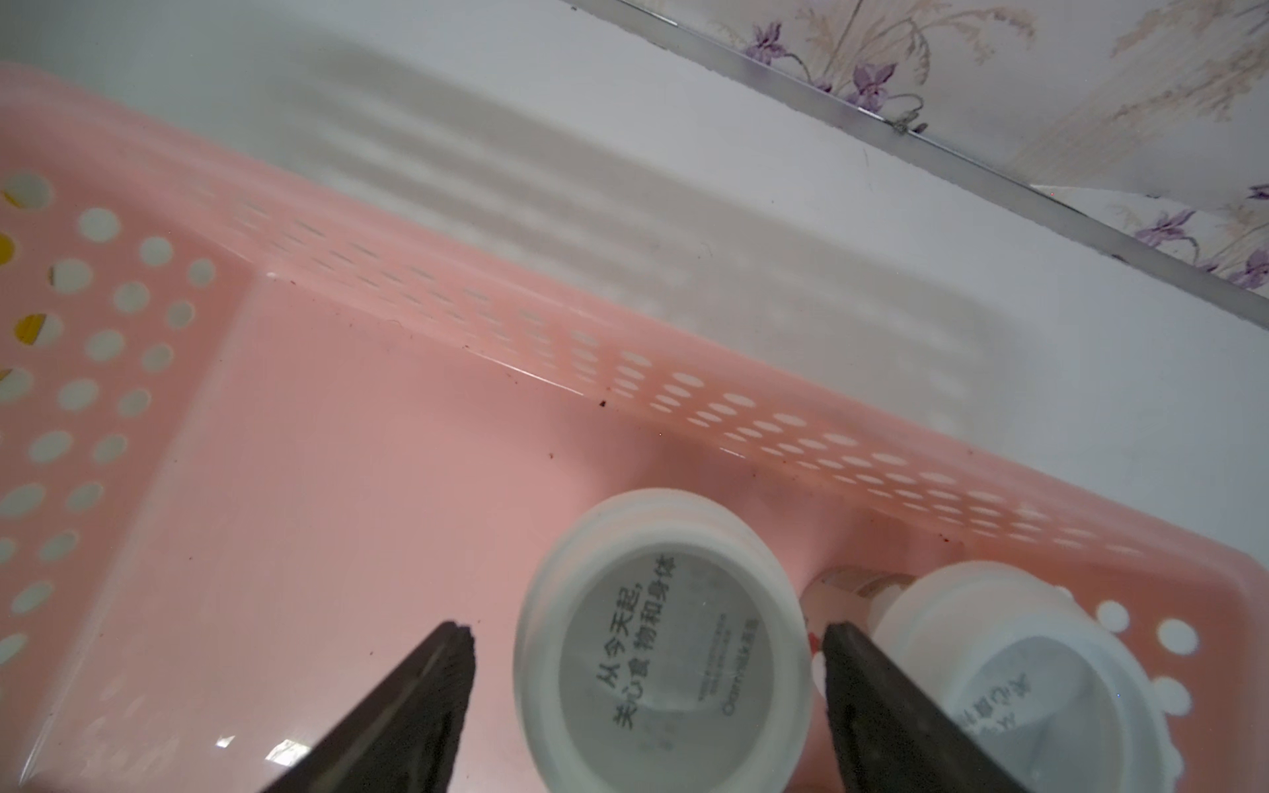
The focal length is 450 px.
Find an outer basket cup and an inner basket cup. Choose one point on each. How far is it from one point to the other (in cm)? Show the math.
Outer basket cup: at (1016, 679), depth ≈ 10.6 cm
Inner basket cup: at (659, 645), depth ≈ 9.8 cm
Offset in the image plane ≈ 8.7 cm
Depth offset = 10.6 - 9.8 = 0.8 cm
Distance = √(offset in the image plane² + depth offset²) = √(8.7² + 0.8²) = 8.7 cm
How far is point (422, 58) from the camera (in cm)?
20.4
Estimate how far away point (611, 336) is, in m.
0.109
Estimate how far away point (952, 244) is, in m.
0.220
